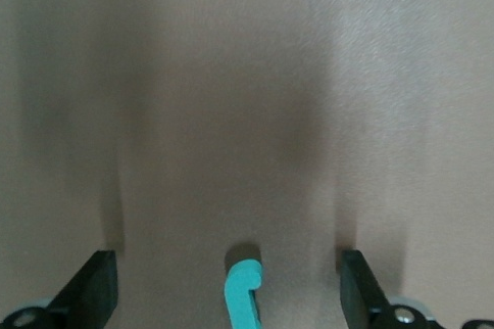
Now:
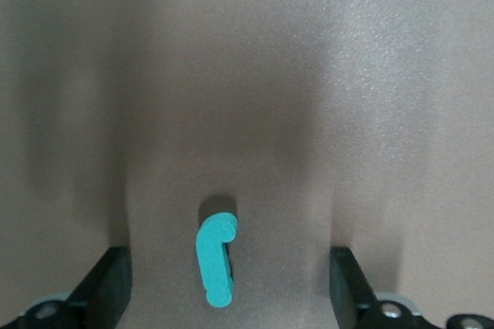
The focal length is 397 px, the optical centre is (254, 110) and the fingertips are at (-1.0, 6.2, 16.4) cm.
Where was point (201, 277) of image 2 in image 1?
[230, 322]
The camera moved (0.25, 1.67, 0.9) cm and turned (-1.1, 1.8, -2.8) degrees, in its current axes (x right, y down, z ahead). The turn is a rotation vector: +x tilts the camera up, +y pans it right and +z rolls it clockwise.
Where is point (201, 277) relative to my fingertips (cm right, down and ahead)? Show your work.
Same point in image 1: (230, 322)
Lens distortion: small
With the camera's turn undone = (230, 322) rotated by (1.1, -1.8, 2.8) degrees = (208, 311)
Disparity in y = 311 − 277 = 34 px
Pixels from centre = 311 − 110 = 201 px
Depth = (focal length × move down − pixels from centre × move ahead) / disparity = (397 × 1.67 − 201 × 0.9) / 34 = (662.99 − 180.9) / 34 = 482.09 / 34 = 14.2 cm
Right of the camera = (x − centre x) × depth / focal length = (201 − 254) × 14.2 / 397 = -1.9 cm
Down from the camera = (y − centre y) × depth / focal length = (277 − 110) × 14.2 / 397 = 6.0 cm
Offset = (right, down, depth) − fingertips = (-1.9, 6.0, 14.2) − (-1.0, 6.2, 16.4) = (-0.9, -0.2, -2.2) cm
Is that point where the fingertips would close? yes
